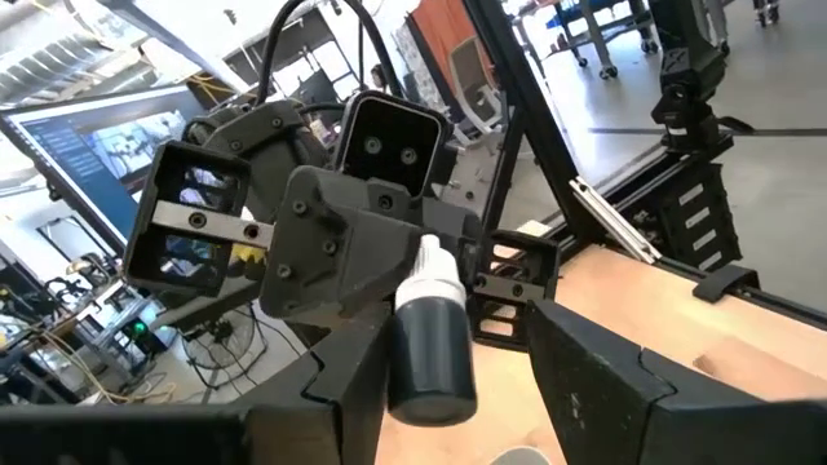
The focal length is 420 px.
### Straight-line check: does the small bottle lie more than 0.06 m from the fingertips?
no

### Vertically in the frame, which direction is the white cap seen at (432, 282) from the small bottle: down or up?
up

